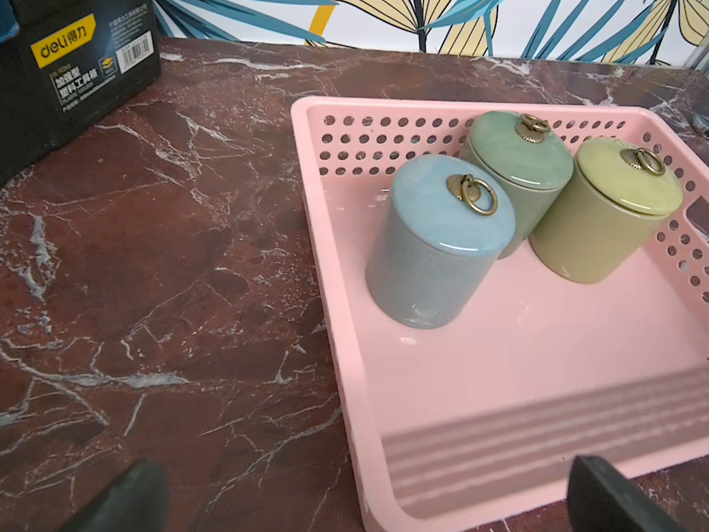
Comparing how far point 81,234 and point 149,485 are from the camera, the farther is point 81,234.
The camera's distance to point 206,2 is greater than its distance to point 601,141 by 141 millimeters.
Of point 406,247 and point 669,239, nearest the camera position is point 406,247.
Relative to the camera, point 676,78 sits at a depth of 638 millimeters.
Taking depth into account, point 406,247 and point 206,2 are 393 millimeters apart.
